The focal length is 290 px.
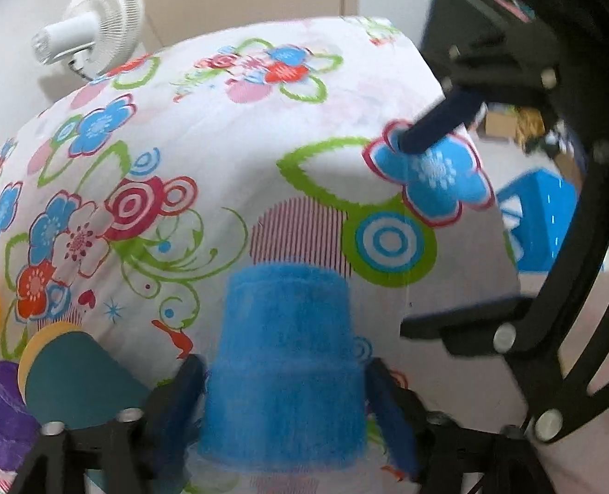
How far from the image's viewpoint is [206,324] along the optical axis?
14.7 cm

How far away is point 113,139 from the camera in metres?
0.201

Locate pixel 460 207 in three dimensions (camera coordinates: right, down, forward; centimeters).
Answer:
(10.3, -2.8, 16.6)

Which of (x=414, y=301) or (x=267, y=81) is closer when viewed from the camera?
(x=414, y=301)

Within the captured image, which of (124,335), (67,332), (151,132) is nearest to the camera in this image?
(67,332)

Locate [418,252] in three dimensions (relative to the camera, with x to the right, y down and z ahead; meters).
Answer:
(0.067, 0.002, 0.157)

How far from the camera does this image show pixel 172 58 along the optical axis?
0.239m

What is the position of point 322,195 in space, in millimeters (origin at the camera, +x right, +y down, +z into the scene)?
(11, -31, 171)

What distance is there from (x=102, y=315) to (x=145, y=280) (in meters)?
0.042

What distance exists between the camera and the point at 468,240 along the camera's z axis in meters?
0.159

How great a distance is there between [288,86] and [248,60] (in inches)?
2.48

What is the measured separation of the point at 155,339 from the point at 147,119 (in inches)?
7.31

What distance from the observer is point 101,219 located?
17.3cm

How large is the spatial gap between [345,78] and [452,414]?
25.5 centimetres

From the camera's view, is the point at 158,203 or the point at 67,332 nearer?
the point at 67,332

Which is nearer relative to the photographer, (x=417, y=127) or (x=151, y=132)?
(x=417, y=127)

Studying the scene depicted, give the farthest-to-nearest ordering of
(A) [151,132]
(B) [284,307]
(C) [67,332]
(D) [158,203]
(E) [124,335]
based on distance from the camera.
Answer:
(A) [151,132] > (D) [158,203] > (E) [124,335] > (C) [67,332] > (B) [284,307]

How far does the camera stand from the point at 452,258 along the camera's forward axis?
6.11 inches

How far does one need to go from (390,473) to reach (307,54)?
0.327 metres

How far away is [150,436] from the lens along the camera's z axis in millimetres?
54

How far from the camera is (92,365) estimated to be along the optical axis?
0.337 feet

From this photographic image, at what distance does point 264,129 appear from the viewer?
0.623 feet

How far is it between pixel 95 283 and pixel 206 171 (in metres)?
0.110
